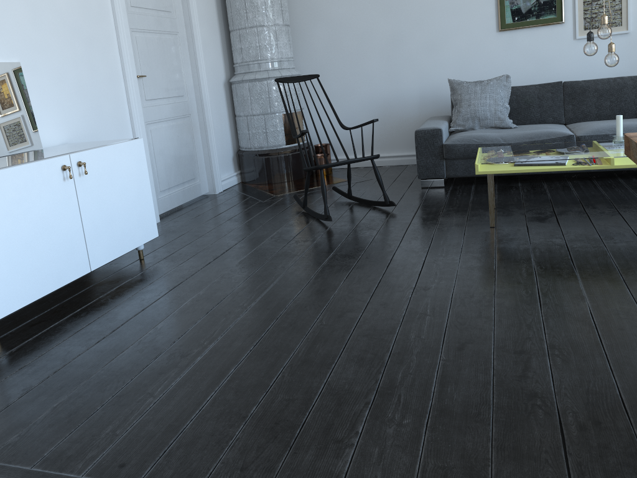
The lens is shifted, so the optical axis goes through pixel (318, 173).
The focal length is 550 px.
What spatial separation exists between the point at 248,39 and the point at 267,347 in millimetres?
3729

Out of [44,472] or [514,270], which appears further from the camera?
[514,270]

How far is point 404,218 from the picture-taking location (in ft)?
11.9

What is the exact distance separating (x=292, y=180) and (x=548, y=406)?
4012mm

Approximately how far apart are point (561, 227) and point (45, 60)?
319 cm

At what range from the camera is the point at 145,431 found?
1.62 m

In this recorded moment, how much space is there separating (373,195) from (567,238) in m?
1.75

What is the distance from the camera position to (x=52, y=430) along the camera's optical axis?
168cm

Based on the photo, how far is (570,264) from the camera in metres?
2.55

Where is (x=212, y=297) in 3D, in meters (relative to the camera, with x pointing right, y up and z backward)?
(-0.51, -0.59, -2.62)

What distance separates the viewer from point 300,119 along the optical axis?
5.48m

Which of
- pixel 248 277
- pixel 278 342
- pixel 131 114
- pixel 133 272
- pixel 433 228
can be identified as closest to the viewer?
pixel 278 342

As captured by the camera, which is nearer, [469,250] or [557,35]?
[469,250]

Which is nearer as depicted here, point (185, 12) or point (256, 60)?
point (185, 12)

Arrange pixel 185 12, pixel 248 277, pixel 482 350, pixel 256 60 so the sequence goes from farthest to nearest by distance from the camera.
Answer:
pixel 256 60, pixel 185 12, pixel 248 277, pixel 482 350

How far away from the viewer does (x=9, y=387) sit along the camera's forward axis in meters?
1.97

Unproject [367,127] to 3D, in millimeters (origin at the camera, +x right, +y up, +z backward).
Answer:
(512, 474, -5676)

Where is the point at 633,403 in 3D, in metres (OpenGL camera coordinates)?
(0.87, -0.63, -1.51)

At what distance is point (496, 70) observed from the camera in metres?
5.18

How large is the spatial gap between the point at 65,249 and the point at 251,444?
1.59 metres

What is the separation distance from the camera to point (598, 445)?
1.37 meters

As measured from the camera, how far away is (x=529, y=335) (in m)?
1.94

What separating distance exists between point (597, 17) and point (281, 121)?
2993 mm
